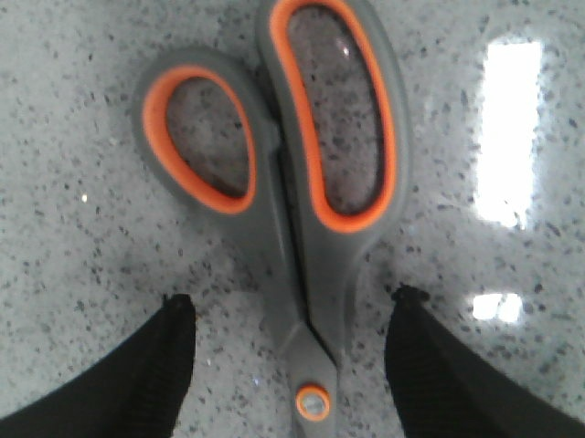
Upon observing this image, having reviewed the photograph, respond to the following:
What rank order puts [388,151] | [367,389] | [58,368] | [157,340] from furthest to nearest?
[58,368] → [367,389] → [388,151] → [157,340]

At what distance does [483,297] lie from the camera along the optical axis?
5.04 inches

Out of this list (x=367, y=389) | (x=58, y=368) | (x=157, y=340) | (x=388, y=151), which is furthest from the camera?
(x=58, y=368)

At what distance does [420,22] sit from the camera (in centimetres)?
11.9

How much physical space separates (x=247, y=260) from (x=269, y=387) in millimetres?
47

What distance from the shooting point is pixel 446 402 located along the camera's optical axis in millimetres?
80

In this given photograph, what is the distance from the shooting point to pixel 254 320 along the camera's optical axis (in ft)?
0.478

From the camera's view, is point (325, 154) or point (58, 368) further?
point (58, 368)

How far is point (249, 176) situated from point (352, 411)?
81mm

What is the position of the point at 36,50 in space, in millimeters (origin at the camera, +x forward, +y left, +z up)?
(144, 81, 48)

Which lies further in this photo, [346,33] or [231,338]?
[231,338]

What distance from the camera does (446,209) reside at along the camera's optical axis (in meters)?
0.126

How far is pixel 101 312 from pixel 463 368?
12.2cm

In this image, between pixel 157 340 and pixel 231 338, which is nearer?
pixel 157 340

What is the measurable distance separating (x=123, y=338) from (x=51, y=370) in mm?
34

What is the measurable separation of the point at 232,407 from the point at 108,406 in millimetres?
94

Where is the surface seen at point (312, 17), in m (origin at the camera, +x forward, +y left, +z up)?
(0.125, -0.005, 0.050)

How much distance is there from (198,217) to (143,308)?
0.126ft

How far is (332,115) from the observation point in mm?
128

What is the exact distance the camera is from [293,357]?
0.453 feet

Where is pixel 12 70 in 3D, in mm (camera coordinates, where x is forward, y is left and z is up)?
(147, 91, 42)

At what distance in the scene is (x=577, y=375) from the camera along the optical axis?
12.7cm

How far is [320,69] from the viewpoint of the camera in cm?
12.6
